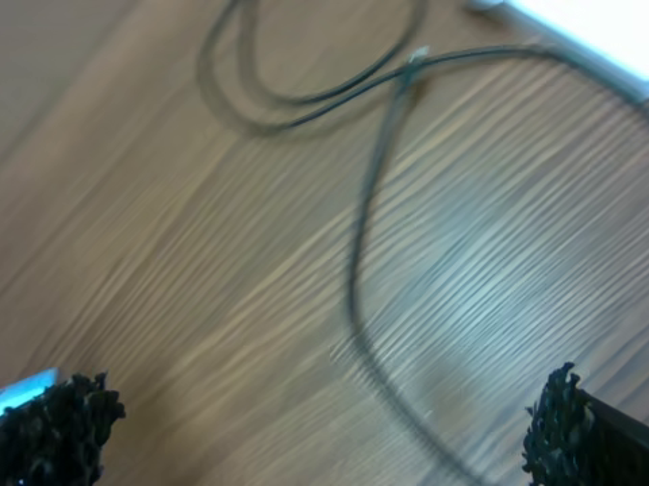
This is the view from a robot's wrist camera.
### When you look at this photo, can you tell me which of the two, the surface at x=357, y=50 or the surface at x=394, y=301, is positioned farther away from the camera that took it?
surface at x=357, y=50

### When you look at this photo, can you tell me which of the two, the surface at x=417, y=282 or the surface at x=60, y=111, is positioned farther away from the camera that took it?
surface at x=60, y=111

### When you look at this photo, can you tell me which of the two, the surface at x=379, y=425 or the surface at x=208, y=174, is positioned farther away from the camera that took it?
surface at x=208, y=174

### Is the separation between the surface at x=79, y=119 and the camera under 0.7 metres? (Y/N)
Y

